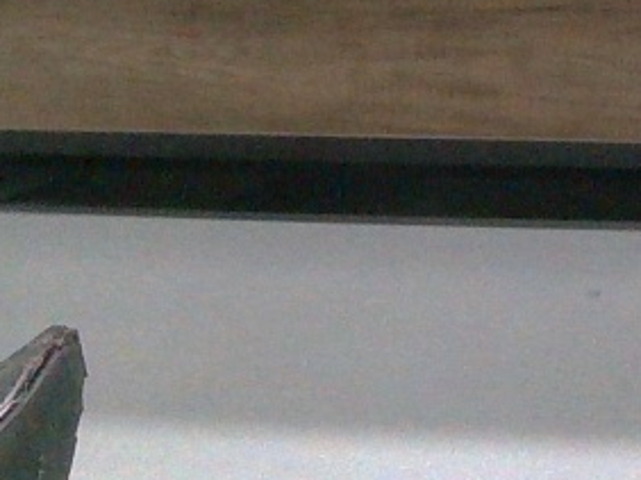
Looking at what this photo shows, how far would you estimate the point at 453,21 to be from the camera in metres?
0.85

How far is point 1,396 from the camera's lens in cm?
8.8

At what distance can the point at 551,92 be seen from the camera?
2.884 feet

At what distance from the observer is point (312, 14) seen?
862 millimetres

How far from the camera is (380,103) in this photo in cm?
91.2

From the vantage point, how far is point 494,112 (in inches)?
35.51

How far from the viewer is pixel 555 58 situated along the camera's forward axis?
0.85 metres

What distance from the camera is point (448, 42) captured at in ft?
2.82

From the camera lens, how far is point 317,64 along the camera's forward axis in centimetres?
89.5
